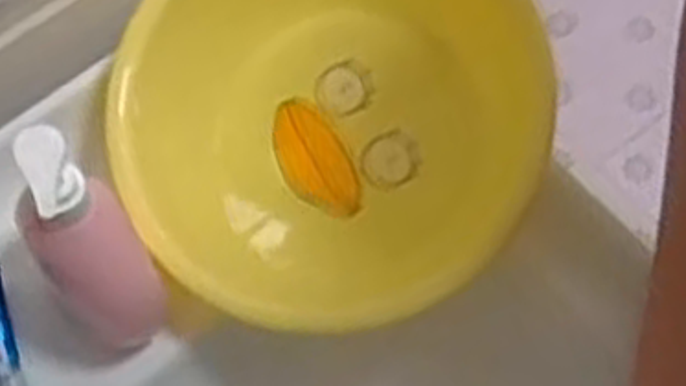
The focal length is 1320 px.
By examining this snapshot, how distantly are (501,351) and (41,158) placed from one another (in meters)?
0.36

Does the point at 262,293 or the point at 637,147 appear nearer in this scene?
the point at 262,293

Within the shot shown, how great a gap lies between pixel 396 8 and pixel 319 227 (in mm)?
132

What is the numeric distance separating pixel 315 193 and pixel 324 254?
39 millimetres

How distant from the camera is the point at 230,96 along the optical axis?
28.81 inches

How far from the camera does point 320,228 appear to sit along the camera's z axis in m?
0.73

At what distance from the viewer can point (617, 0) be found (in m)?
1.66

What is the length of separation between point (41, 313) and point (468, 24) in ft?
0.95

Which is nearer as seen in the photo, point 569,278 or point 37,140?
point 37,140

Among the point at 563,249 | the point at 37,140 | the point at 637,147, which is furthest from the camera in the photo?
the point at 637,147

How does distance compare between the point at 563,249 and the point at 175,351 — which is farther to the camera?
the point at 563,249

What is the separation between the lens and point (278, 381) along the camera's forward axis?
2.503 ft

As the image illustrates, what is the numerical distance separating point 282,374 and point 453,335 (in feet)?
0.37

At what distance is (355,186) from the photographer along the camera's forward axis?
730 mm

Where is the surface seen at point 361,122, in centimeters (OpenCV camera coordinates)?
(1.0, -3.9, 73.9)

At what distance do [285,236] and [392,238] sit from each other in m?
0.06

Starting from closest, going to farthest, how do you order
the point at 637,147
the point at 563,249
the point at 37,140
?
the point at 37,140, the point at 563,249, the point at 637,147

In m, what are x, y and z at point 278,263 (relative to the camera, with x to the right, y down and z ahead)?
(-0.035, 0.038, 0.708)

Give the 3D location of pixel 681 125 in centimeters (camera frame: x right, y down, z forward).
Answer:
(13.1, -2.6, 51.1)

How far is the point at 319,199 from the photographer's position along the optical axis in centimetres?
73.3

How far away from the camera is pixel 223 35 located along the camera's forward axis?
0.72m

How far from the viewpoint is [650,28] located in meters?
1.65

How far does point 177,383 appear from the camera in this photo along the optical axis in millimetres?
733
